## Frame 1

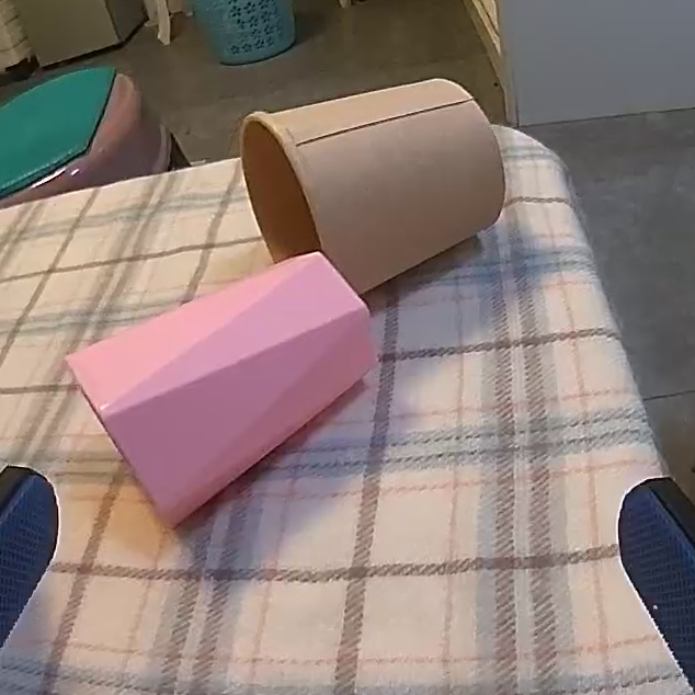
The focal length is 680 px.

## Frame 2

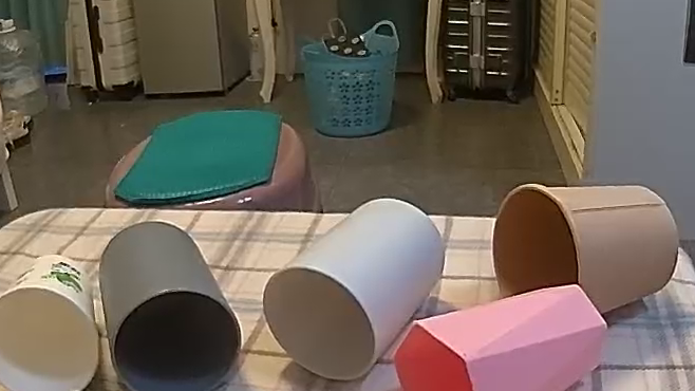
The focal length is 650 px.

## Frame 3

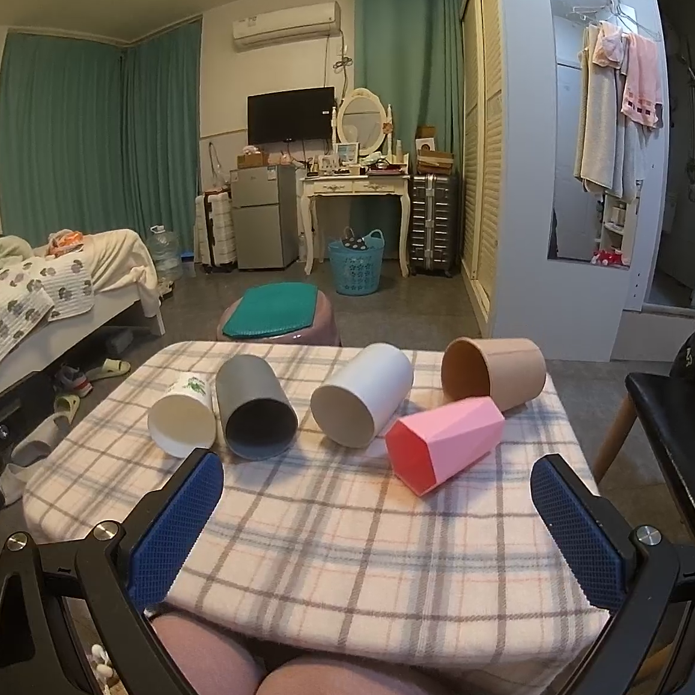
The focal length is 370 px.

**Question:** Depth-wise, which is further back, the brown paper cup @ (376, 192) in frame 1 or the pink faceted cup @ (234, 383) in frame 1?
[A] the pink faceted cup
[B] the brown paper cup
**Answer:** B

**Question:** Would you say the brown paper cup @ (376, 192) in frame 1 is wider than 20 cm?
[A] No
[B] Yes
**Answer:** A

